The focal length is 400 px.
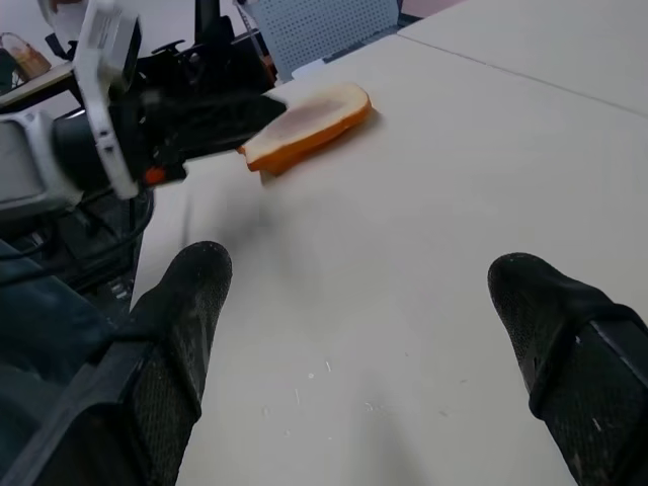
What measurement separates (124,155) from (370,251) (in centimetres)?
17.3

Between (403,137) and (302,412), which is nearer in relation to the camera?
(302,412)

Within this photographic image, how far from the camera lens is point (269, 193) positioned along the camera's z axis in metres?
0.366

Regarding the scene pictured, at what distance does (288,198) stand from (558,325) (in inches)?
11.38

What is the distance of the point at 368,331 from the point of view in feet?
0.695

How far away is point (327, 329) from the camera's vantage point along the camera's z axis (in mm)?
224

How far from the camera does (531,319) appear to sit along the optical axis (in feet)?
0.274

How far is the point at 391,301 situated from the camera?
22.2 centimetres

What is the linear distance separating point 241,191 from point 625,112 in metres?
0.312

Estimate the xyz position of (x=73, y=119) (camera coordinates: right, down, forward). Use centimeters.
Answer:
(-16.2, -8.3, 26.3)

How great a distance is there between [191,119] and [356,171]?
140mm

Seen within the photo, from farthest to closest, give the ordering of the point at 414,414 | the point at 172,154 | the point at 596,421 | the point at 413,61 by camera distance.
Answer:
1. the point at 413,61
2. the point at 172,154
3. the point at 414,414
4. the point at 596,421

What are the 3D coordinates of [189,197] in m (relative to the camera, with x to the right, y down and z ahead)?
(-0.135, -0.050, 0.421)

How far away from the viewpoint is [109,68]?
0.832 ft

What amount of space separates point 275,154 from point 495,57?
0.827 feet

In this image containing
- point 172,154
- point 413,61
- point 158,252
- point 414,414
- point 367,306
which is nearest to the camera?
point 414,414

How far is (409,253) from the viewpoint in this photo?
245 millimetres

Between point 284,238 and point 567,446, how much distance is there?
24.5 centimetres

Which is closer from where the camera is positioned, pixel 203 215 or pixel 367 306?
pixel 367 306

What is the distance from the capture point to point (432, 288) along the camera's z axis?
0.715ft

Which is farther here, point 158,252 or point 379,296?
point 158,252

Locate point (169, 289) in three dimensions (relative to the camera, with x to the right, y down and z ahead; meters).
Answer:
(-0.030, 0.009, 0.080)

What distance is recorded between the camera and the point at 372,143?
372mm
